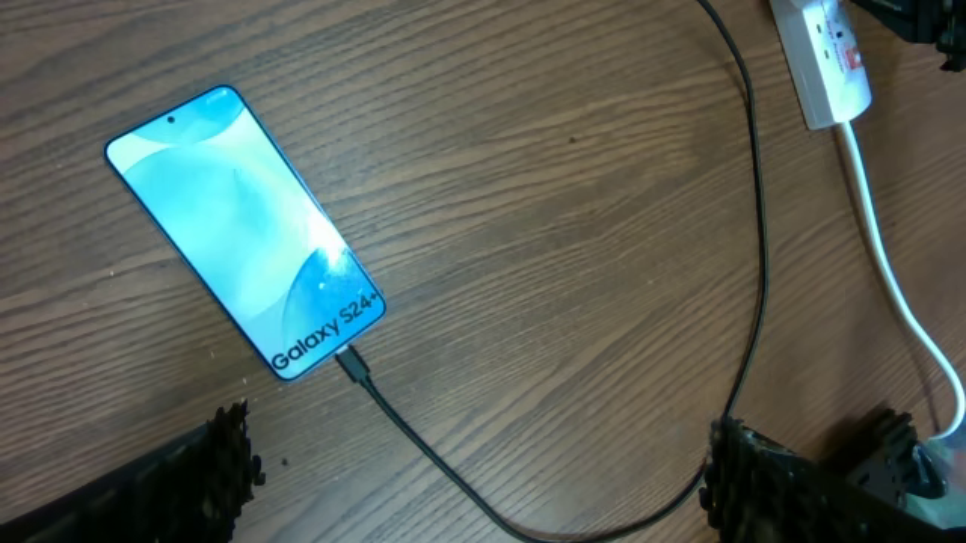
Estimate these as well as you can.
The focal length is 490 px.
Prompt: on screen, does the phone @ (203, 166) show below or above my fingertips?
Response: Above

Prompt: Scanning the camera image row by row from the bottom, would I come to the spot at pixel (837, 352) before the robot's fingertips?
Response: Nope

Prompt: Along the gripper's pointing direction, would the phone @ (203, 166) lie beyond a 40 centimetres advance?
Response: Nope

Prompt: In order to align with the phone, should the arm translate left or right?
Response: left

